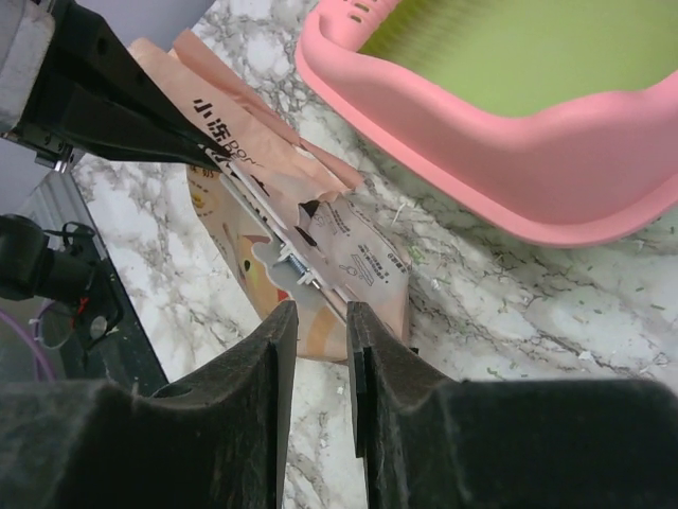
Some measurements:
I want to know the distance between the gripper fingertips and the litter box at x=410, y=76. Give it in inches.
6.9 inches

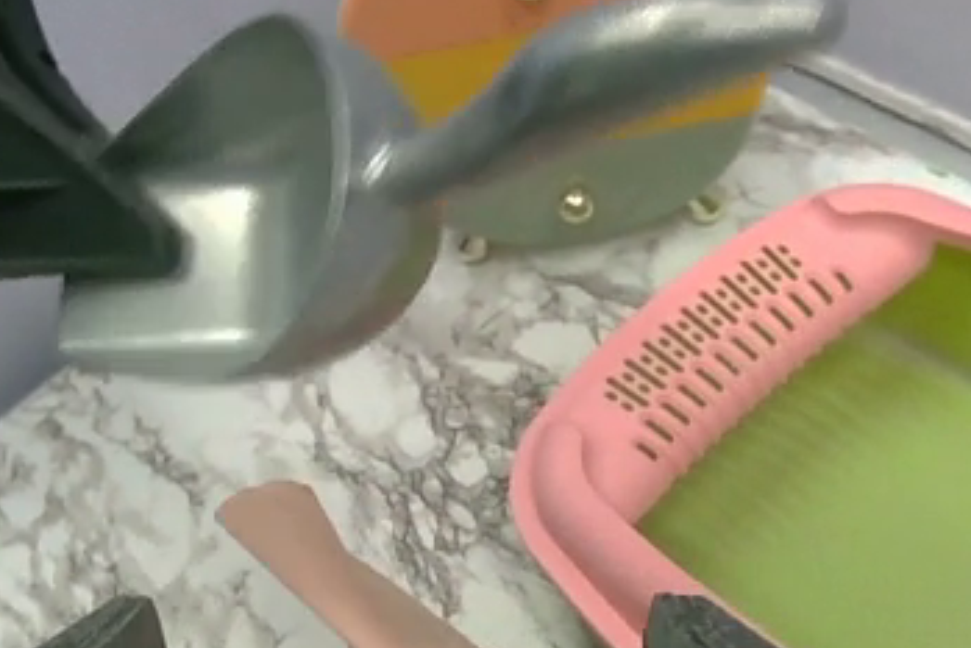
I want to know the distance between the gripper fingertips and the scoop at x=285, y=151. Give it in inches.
6.3 inches

